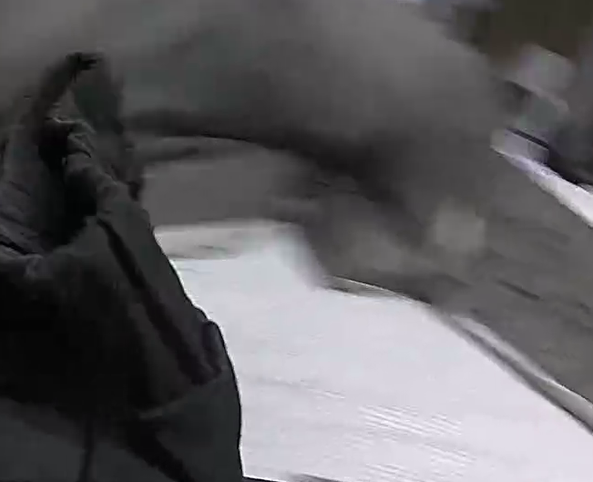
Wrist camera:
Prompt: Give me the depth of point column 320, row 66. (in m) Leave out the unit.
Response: 0.80

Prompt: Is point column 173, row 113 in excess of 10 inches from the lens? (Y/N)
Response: Y

